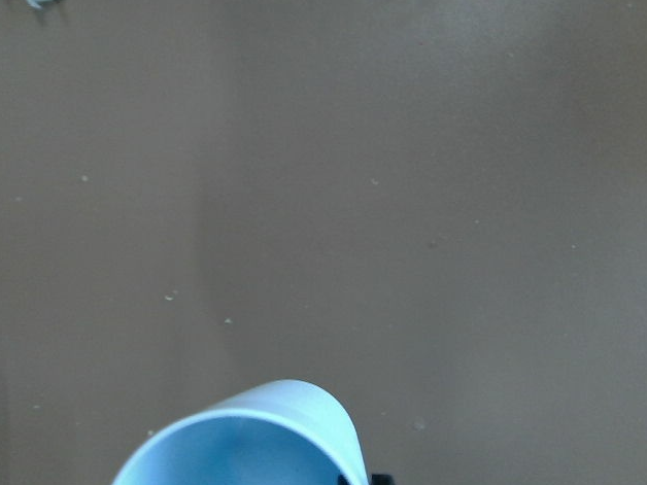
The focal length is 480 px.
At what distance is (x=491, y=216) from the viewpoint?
0.24 meters

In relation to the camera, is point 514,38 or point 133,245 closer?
point 514,38

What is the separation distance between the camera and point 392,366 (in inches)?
9.65

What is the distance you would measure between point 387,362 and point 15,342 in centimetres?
21.6

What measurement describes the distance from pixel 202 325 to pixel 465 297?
0.460 ft

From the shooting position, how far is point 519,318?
0.24 meters

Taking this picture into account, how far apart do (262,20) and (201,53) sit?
0.04 metres

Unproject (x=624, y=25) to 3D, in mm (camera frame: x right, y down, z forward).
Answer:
(145, -105, 228)

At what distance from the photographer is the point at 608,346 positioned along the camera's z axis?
23.0 cm

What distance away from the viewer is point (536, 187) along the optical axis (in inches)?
9.23

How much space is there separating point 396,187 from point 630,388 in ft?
0.49

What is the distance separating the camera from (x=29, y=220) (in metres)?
0.28

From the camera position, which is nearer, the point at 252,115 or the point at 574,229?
the point at 574,229

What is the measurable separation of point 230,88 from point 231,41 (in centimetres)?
2.5

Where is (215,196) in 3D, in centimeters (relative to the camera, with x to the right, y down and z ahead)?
(-5.9, -2.5, 26.0)

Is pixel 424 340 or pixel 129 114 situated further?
pixel 129 114

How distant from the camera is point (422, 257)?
0.24 metres

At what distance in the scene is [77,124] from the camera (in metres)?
0.27

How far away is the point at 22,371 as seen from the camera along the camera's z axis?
27.8cm

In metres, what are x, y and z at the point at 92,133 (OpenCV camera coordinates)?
(-0.131, -0.062, 0.271)

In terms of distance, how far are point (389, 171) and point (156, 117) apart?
5.23 inches
